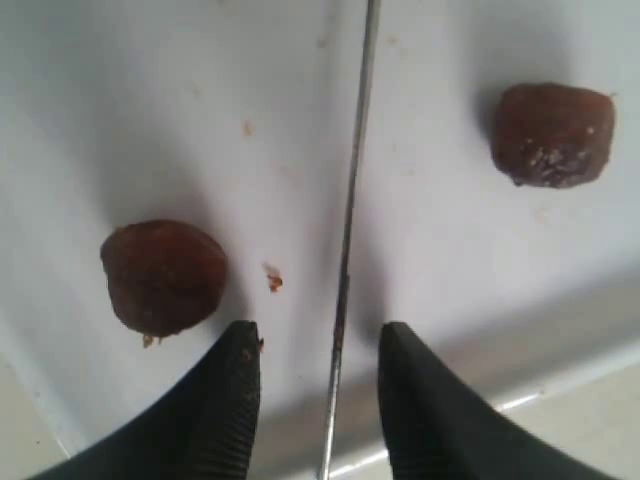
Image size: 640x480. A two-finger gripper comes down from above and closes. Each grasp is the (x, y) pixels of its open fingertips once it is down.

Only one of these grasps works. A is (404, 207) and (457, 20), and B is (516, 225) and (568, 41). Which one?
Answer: B

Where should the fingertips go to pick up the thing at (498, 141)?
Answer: [[441, 134], [639, 139]]

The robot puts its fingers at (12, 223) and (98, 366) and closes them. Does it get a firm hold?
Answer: No

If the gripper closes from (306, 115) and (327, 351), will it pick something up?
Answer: No

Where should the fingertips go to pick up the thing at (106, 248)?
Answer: [[83, 191], [257, 322]]

